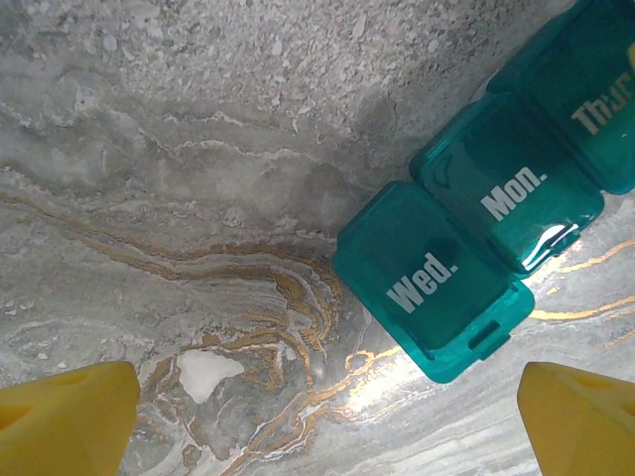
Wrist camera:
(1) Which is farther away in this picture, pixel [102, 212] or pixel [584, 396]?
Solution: pixel [102, 212]
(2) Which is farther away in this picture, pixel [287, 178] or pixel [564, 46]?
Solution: pixel [287, 178]
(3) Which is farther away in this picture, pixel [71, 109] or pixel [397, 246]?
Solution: pixel [71, 109]
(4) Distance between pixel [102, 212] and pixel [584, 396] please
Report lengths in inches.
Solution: 5.1
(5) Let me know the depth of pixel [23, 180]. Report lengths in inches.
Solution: 4.5
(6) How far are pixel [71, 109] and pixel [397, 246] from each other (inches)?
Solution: 3.9
